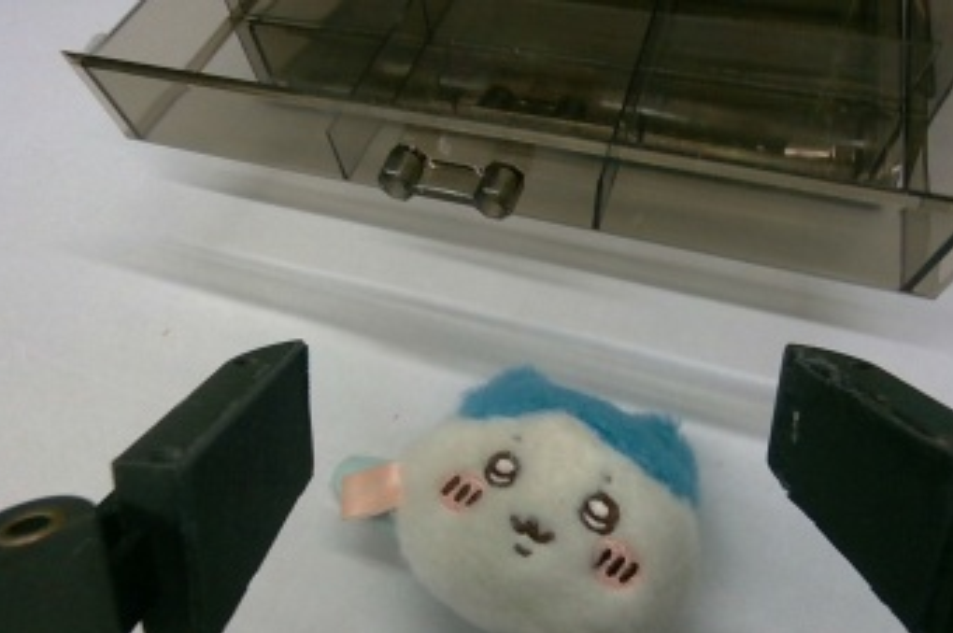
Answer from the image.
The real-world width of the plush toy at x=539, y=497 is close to 6.3 centimeters.
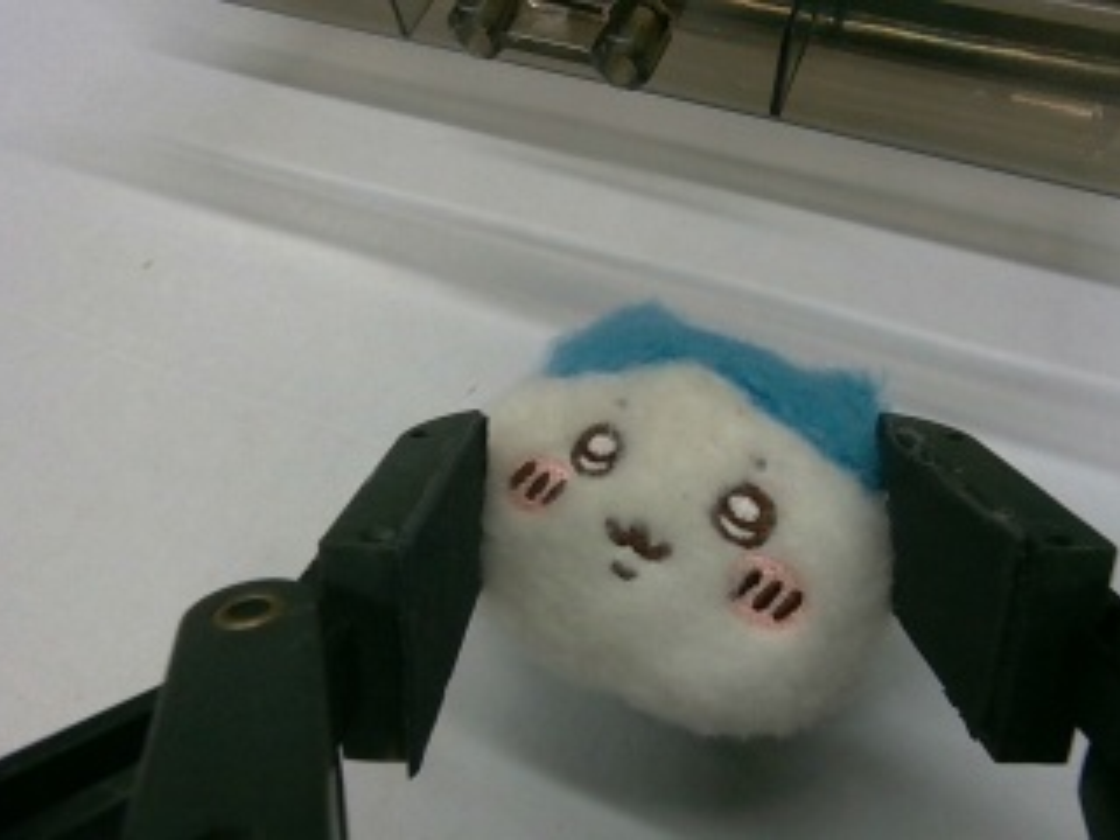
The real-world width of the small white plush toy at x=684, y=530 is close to 4.8 centimeters.
